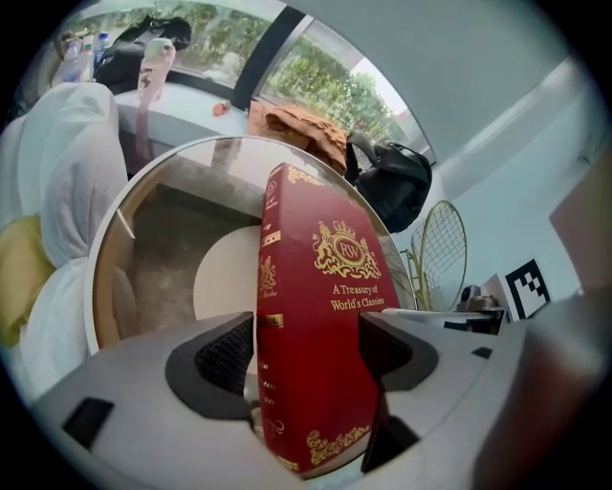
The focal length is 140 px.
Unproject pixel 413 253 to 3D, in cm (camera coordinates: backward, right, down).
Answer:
(-58.1, 48.4, 4.8)

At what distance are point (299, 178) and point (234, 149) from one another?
6.32 inches

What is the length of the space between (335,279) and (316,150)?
0.41m

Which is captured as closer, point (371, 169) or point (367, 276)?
point (367, 276)

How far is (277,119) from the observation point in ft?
1.10

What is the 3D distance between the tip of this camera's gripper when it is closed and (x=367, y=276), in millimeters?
72

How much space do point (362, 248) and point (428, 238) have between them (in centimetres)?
73.0

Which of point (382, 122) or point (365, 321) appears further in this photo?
point (382, 122)

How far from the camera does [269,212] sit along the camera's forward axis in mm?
132

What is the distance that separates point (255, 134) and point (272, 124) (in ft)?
0.20

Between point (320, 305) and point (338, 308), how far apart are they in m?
0.02

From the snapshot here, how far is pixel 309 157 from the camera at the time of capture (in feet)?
1.16

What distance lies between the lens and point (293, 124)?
0.34 meters

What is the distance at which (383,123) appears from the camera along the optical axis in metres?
0.60

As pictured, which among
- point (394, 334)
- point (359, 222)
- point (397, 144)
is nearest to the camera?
point (394, 334)

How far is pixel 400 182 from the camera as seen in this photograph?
0.45 meters

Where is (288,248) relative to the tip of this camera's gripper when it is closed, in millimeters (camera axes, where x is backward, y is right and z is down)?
(-8, -24, -49)

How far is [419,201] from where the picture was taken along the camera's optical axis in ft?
1.65

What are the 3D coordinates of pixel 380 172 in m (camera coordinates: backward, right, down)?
(-0.499, 0.279, -0.273)

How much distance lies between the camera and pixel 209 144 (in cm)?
16.9

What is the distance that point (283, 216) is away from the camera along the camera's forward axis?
0.13 metres

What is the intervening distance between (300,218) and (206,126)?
0.40 m

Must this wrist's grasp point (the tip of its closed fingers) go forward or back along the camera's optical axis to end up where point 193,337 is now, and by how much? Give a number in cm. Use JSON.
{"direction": "back", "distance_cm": 6.6}

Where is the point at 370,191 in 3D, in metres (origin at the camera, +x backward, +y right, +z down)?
(-0.554, 0.257, -0.210)

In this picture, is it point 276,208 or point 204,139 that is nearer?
point 276,208

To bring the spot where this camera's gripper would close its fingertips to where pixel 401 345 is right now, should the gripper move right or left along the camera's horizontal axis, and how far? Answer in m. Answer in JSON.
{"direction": "right", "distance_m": 0.030}

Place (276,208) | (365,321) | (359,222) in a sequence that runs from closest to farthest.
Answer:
1. (365,321)
2. (276,208)
3. (359,222)
